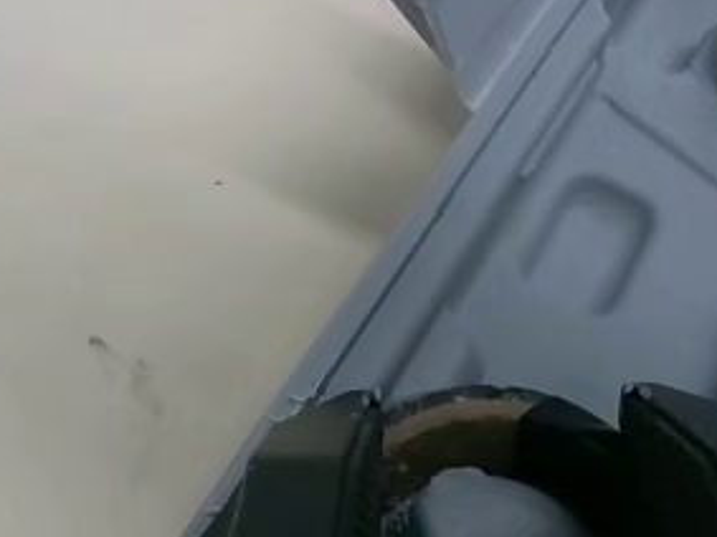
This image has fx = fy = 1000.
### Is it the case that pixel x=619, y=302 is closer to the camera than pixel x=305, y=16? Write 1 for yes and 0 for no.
1

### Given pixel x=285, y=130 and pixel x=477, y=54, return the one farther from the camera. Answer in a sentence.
Pixel x=285, y=130 is further.

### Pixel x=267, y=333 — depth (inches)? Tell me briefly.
About 5.5 in.

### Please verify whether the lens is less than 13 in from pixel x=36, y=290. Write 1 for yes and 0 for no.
1

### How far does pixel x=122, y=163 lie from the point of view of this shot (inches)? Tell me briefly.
Maybe 6.2 in.

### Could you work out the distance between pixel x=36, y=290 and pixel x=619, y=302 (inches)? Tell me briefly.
Estimated: 3.2 in.

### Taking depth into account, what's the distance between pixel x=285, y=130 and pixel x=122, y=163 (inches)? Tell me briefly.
Straight line: 1.0 in.

